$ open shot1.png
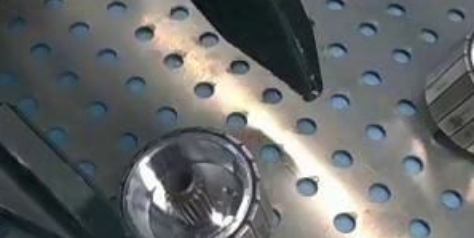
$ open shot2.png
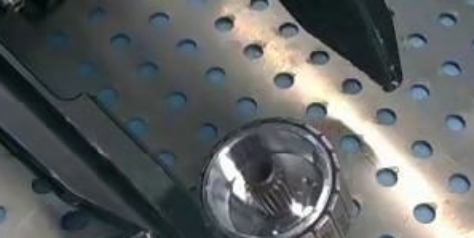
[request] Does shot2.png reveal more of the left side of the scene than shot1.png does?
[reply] yes
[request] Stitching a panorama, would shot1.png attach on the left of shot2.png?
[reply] no
